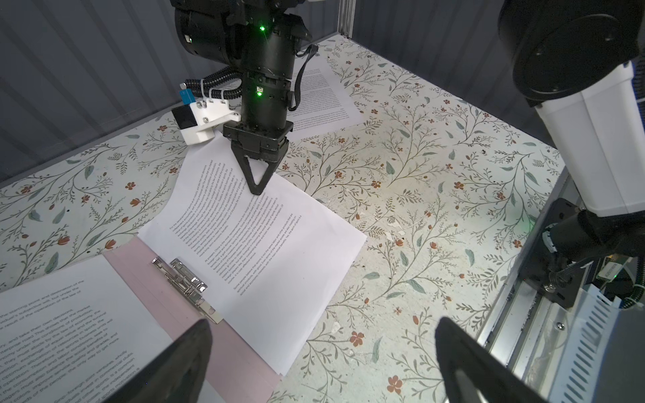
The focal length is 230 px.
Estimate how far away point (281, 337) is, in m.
0.298
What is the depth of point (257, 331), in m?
0.300
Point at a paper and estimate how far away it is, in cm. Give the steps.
Position in the image: (269, 248)
Edge pixels: (170, 199), (325, 306)
Apparent span = √((325 − 170)² + (306 − 199)²) = 188 px
Real span ≈ 31.6 cm
Depth = focal length × real span / apparent span = 230 × 31.6 / 188 = 38.7 cm
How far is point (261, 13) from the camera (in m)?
0.212
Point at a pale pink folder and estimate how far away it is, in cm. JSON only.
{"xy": [243, 378], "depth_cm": 27.6}
